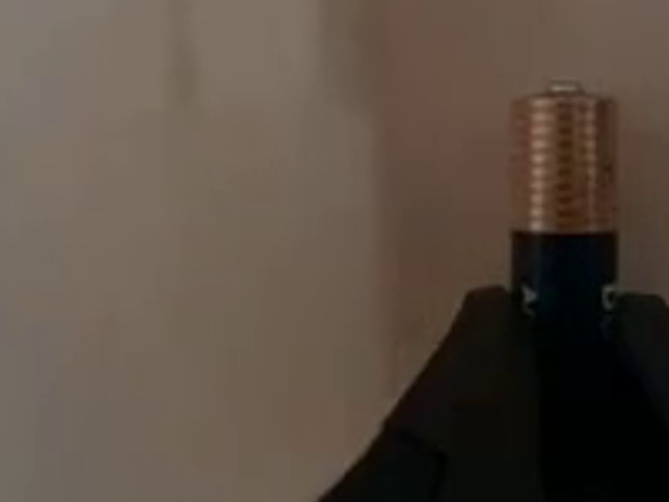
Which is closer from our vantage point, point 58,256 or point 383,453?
point 383,453

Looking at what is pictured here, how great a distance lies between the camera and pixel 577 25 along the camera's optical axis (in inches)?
4.28

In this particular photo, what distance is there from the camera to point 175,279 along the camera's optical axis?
0.12m

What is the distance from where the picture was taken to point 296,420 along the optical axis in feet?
0.40

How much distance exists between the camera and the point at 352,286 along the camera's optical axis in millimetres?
118

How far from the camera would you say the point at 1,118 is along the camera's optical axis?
12.5cm

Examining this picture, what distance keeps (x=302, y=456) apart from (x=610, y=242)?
44mm

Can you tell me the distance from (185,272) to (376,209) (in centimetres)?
2.2

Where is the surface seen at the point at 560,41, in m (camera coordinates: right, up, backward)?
(0.023, 0.022, -0.109)

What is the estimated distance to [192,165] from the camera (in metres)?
0.12

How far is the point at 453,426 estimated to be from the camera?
0.07 m

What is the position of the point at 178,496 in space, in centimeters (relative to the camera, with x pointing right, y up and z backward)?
(-1.7, -2.7, -12.5)

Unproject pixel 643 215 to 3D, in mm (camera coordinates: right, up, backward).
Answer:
(32, 4, -109)

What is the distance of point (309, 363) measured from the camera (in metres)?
0.12

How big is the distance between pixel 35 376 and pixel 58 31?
39 mm

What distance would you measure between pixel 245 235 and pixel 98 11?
0.03 metres

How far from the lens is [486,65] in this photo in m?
0.11

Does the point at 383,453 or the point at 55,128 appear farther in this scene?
the point at 55,128

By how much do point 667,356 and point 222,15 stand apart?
0.199 feet

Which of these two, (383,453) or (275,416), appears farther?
(275,416)
